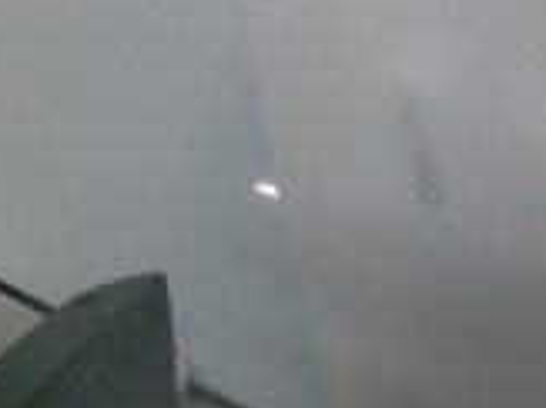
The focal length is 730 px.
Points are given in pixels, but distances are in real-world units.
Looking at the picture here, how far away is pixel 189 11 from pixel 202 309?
0.071m

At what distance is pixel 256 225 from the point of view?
0.171 m

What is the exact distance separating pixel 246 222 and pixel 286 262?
0.046ft

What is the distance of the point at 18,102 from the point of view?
210 mm

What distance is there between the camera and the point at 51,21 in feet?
0.677

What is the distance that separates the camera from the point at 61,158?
20.2cm

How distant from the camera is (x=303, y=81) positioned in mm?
141

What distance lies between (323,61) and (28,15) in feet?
0.340

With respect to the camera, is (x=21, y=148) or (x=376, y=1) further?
(x=21, y=148)

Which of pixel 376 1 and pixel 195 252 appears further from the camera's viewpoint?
pixel 195 252

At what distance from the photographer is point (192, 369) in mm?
177

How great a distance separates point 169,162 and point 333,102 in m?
0.059

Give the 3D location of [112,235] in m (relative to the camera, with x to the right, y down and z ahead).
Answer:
(-0.039, 0.008, 0.192)

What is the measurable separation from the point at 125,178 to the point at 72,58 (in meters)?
0.036

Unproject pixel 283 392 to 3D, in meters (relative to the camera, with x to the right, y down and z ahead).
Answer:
(0.003, 0.043, 0.165)

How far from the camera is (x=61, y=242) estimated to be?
200mm

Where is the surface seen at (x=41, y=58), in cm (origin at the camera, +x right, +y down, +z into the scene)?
(-5.8, -3.7, 20.7)

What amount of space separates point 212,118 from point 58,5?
57 mm

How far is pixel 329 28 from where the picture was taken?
139 mm

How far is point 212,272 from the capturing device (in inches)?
6.95
